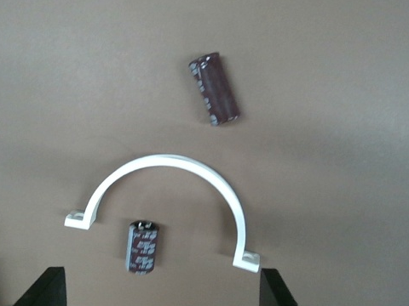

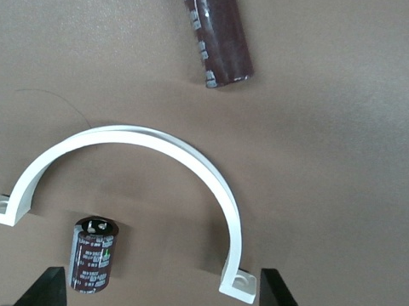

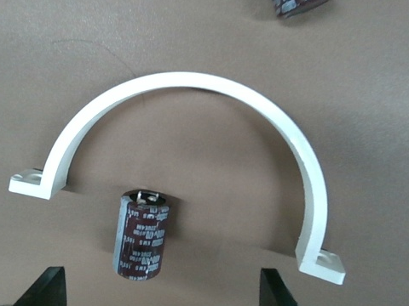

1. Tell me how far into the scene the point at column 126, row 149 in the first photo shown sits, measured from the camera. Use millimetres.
about 330mm
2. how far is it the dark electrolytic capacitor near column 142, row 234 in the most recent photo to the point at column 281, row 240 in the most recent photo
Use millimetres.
about 88mm
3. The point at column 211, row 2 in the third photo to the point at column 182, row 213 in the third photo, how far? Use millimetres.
about 125mm
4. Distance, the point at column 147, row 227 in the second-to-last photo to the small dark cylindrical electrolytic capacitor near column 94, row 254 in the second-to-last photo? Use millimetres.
about 43mm
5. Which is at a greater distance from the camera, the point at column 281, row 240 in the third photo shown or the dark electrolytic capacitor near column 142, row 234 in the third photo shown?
the point at column 281, row 240 in the third photo shown
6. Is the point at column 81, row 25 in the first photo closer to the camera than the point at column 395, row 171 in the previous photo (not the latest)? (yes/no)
no
